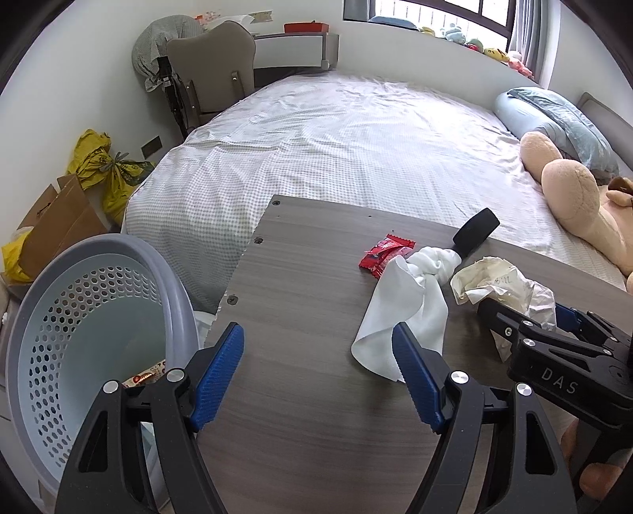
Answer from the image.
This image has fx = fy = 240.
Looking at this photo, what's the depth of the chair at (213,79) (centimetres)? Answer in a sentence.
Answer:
The chair at (213,79) has a depth from the camera of 79.9 centimetres.
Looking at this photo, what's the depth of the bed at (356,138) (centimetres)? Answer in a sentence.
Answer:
The bed at (356,138) has a depth from the camera of 50.9 centimetres.
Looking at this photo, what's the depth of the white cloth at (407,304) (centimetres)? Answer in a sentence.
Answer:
The white cloth at (407,304) has a depth from the camera of 13.5 centimetres.
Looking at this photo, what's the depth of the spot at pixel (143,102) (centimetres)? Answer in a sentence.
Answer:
The spot at pixel (143,102) has a depth from the camera of 88.4 centimetres.
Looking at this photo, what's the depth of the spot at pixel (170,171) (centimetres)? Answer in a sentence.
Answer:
The spot at pixel (170,171) has a depth from the camera of 44.3 centimetres.
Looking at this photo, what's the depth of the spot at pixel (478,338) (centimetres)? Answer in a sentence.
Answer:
The spot at pixel (478,338) has a depth from the camera of 14.9 centimetres.
